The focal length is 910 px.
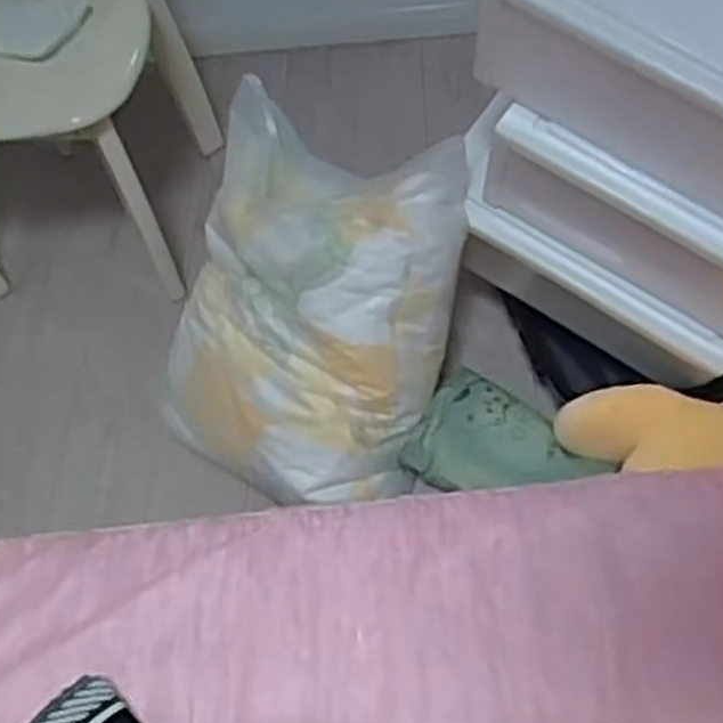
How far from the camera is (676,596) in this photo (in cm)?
79.9

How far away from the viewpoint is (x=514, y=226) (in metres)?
1.179

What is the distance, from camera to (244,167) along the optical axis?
129.9 centimetres

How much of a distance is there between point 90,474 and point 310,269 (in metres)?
0.698

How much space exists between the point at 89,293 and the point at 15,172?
0.254 metres

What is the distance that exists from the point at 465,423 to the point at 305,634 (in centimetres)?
47.7

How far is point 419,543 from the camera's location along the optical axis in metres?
0.864

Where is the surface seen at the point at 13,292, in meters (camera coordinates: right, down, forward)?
(-0.600, -0.128, 1.668)

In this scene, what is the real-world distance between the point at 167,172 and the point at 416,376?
74.1 centimetres

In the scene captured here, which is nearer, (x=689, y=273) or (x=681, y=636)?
(x=681, y=636)

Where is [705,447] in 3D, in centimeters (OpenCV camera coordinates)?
(43.2, 10.7, 113.6)

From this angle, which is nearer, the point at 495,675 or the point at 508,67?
the point at 495,675

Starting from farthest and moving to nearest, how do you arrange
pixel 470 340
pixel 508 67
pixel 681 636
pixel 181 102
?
pixel 181 102
pixel 470 340
pixel 508 67
pixel 681 636

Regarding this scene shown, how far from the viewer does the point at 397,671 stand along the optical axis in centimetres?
79.7

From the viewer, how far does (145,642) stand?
858 mm

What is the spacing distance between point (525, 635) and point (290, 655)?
198mm

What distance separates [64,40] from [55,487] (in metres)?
0.732

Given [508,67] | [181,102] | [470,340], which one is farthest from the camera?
[181,102]

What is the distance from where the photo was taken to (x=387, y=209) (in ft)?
3.717

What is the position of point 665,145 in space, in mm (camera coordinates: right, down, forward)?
(329, -232, 940)

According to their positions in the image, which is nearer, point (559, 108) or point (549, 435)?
point (559, 108)

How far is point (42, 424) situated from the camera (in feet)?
5.412

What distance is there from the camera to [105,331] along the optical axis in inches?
67.29
